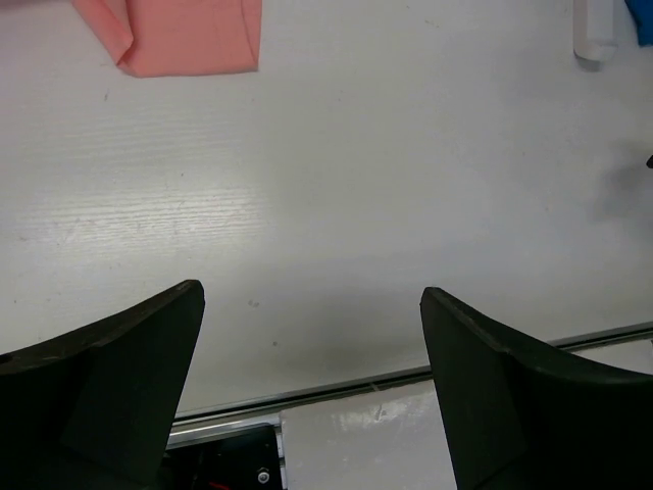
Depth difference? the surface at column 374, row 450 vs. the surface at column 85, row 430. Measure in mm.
283
